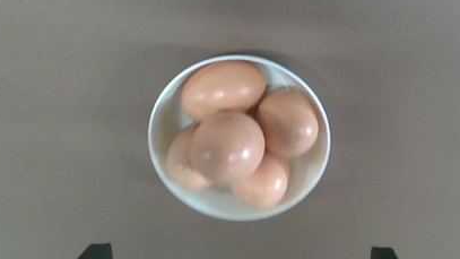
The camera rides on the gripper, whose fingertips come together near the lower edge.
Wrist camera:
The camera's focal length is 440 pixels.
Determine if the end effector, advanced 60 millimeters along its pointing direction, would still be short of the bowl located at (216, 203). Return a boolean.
True
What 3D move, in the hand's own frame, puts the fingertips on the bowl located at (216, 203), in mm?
30 millimeters left / 32 millimeters down / 144 millimeters forward
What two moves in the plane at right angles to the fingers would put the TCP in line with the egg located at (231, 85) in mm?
16 millimeters left / 54 millimeters up
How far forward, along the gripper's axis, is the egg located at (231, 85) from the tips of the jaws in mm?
126 millimeters
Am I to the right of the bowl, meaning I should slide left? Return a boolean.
True
